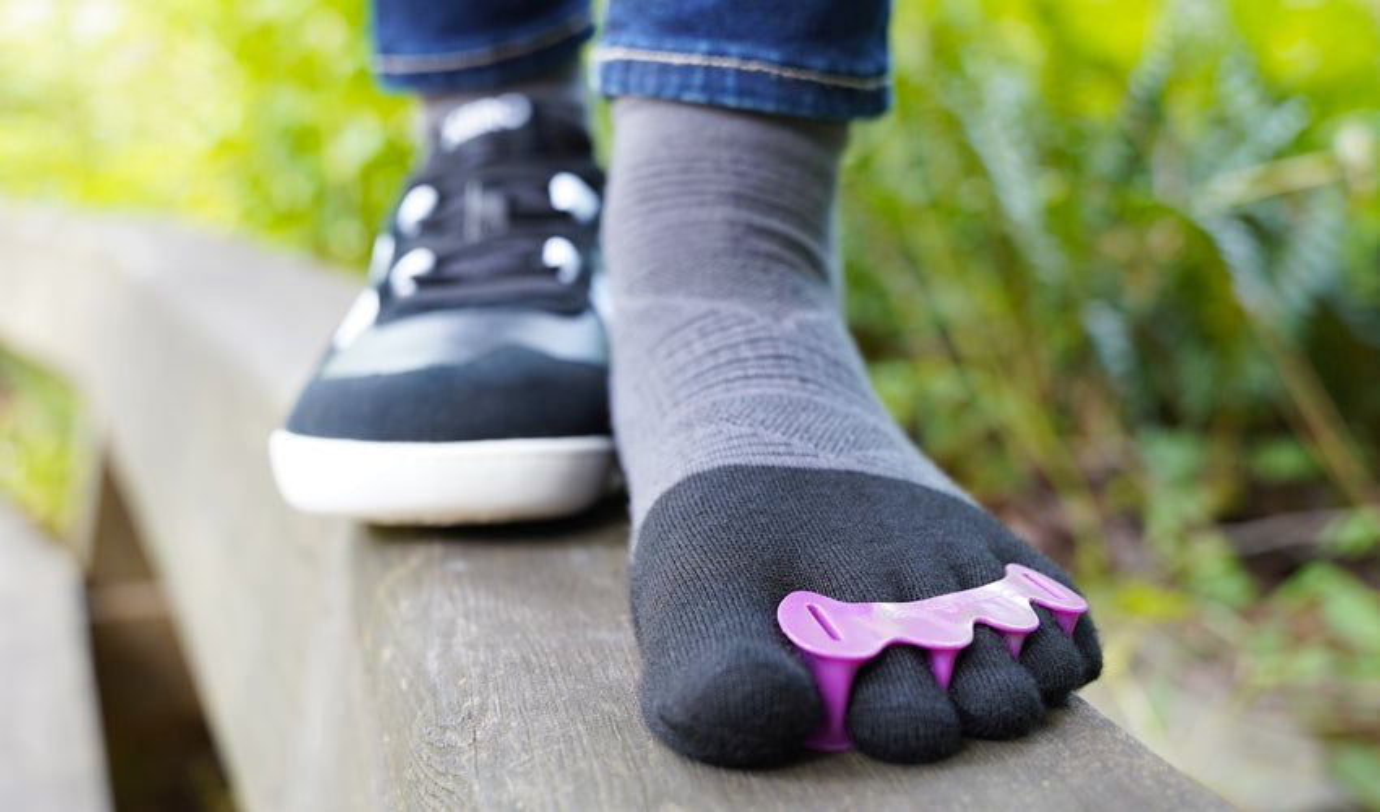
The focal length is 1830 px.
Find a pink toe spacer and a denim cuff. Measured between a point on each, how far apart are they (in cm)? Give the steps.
Pink toe spacer: pixel (913, 626), depth: about 41.7 cm
Denim cuff: pixel (739, 82), depth: about 52.6 cm
Difference across the image: about 14.8 cm
Depth difference = 52.6 - 41.7 = 10.9 cm
Straight-line distance = sqrt(difference across the image^2 + depth difference^2) = sqrt(14.8^2 + 10.9^2) = 18.4 cm
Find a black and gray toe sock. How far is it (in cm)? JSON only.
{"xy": [780, 458], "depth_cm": 47.0}
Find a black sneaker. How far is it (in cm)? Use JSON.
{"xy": [468, 341], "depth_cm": 55.9}
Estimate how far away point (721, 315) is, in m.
0.524
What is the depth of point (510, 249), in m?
0.616
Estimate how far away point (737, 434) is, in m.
0.480
